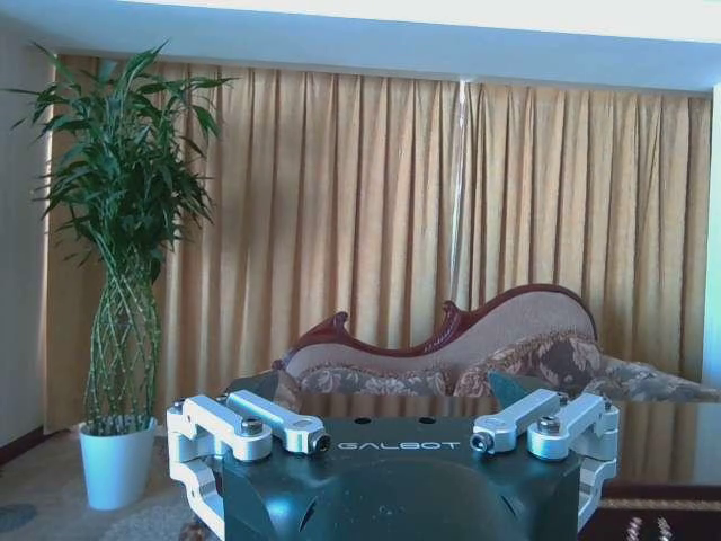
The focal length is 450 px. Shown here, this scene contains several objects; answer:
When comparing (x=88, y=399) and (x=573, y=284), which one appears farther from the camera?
(x=573, y=284)

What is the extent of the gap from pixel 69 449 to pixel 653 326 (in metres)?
3.783

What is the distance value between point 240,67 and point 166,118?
0.855 metres

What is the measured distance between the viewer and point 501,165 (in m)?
2.905

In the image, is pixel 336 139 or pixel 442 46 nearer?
pixel 442 46

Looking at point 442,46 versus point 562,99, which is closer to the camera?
point 442,46

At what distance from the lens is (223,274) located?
9.142 feet

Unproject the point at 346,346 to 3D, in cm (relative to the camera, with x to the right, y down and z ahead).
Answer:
(-8.0, 35.6, 226.8)

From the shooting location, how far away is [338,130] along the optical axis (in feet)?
9.243

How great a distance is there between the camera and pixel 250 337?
111.24 inches

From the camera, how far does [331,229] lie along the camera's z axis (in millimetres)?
2822

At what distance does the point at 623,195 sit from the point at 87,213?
3181 mm

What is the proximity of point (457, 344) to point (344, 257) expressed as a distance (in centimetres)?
92.7

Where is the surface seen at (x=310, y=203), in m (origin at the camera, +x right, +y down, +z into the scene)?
(-0.328, -0.466, 2.816)

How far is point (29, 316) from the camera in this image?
256.4 centimetres

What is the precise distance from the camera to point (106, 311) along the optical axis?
6.644 ft

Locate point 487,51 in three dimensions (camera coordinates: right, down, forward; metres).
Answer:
(0.655, -1.182, 2.306)

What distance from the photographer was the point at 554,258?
295.9cm

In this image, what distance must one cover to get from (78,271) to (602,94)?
3.567 meters

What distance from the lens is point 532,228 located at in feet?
9.658

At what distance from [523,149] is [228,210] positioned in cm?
195.5

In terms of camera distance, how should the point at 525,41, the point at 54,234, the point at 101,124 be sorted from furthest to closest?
1. the point at 54,234
2. the point at 525,41
3. the point at 101,124

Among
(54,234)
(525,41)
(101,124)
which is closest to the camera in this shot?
(101,124)
